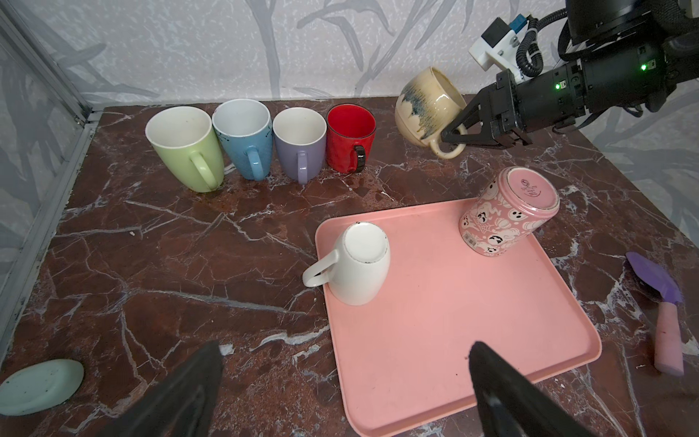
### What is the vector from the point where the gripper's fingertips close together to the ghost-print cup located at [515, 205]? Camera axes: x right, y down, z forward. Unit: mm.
(223, -65, 230)

